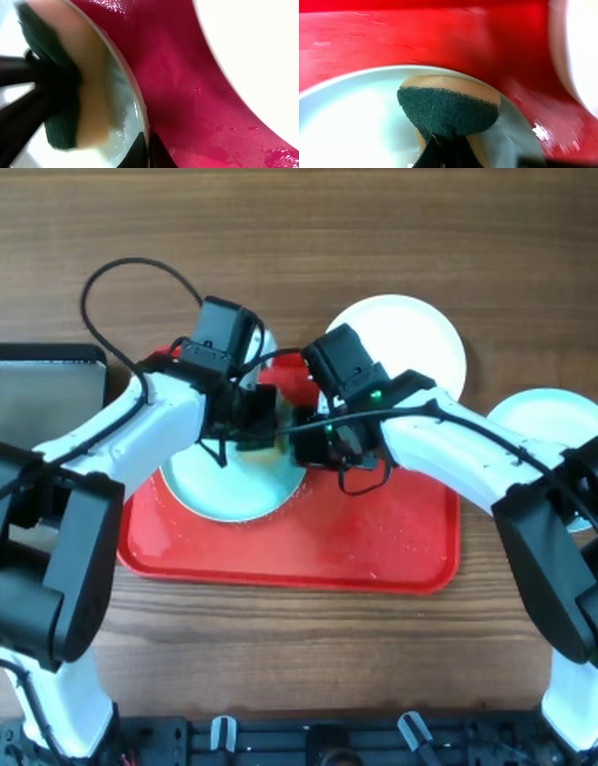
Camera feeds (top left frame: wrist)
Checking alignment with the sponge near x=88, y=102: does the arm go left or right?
left
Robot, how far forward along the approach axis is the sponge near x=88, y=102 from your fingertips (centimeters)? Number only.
1.3
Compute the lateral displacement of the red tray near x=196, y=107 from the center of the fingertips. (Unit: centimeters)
right by 2.7
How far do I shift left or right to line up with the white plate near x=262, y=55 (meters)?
right by 0.050
